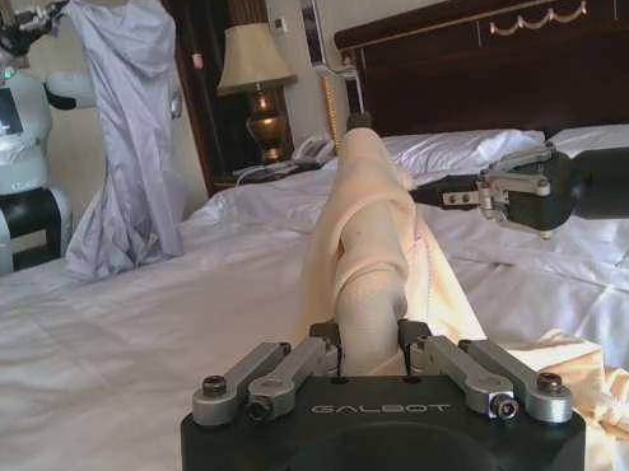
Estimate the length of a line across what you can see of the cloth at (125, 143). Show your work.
Physical span ≈ 62.5 cm
Edges: (125, 5), (125, 270)
Apparent span = 270 − 5 = 265 px
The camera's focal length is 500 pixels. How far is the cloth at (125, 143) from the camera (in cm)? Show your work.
Depth = focal length × physical span / apparent span = 500 × 62.5 / 265 = 117.9 cm
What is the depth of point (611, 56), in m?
1.626
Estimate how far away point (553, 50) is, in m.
1.749
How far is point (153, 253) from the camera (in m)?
1.255
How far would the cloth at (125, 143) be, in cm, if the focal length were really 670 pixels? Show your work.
Depth = focal length × physical span / apparent span = 670 × 62.5 / 265 = 158.0 cm
